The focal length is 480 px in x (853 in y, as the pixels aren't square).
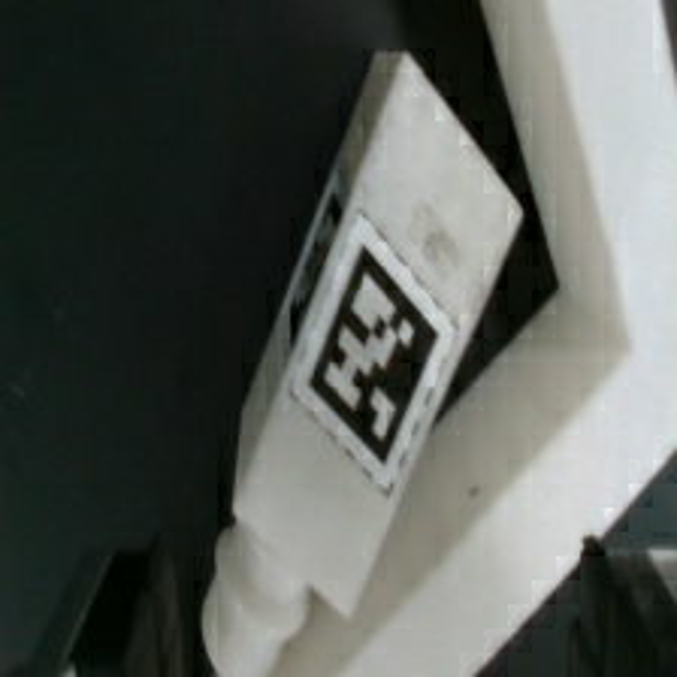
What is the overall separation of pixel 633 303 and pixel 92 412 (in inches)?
5.01

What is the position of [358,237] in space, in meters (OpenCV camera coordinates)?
(0.003, -0.011, 0.093)

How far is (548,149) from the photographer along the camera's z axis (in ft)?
0.354

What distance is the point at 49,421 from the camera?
0.120 m

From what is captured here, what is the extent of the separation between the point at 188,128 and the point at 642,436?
0.364 feet

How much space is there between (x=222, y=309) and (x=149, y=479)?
33 millimetres

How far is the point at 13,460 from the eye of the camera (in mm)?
121

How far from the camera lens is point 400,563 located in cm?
11.0

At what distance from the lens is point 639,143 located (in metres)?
0.096

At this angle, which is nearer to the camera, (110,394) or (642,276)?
(642,276)

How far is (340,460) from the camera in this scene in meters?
0.101

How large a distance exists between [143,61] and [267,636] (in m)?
0.080

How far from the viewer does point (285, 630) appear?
112mm

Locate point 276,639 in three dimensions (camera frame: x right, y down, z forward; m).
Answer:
(-0.016, 0.040, 0.112)

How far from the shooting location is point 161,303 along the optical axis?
119 mm

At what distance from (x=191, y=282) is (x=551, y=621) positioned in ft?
0.404

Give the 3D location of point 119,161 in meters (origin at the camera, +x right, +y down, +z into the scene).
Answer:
(-0.052, -0.023, 0.112)

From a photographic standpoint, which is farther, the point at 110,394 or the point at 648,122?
the point at 110,394

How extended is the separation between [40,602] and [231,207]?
80 mm

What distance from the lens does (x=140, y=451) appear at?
12.5 cm

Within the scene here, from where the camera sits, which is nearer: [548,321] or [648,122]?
[648,122]
